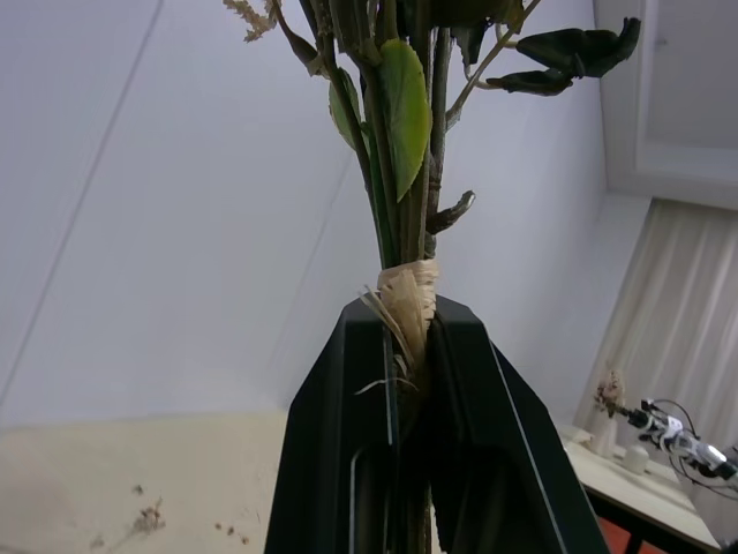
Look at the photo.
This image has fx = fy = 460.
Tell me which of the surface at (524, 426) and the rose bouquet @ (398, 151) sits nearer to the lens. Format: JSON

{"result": "surface at (524, 426)"}

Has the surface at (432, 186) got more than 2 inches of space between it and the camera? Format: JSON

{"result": true}

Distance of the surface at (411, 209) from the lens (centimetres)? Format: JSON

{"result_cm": 8.9}

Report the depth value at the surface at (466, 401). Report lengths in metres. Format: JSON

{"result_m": 0.063}

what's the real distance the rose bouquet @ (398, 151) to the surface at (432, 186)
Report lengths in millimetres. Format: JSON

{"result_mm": 10}

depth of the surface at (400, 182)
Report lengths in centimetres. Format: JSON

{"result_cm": 9.0}

